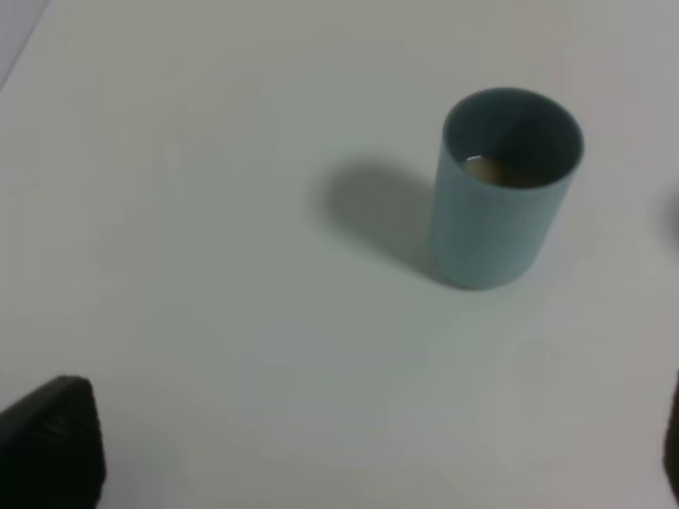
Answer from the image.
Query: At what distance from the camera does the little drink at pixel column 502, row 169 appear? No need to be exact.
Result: about 381 mm
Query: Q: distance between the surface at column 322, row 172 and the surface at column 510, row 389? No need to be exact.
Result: about 183 mm
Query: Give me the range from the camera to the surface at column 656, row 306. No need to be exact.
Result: about 383 mm
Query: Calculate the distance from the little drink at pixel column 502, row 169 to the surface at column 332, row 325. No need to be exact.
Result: about 126 mm
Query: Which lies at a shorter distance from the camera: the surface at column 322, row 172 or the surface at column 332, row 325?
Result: the surface at column 332, row 325
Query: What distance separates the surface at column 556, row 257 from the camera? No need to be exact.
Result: about 404 mm
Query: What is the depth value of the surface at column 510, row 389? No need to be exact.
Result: about 351 mm
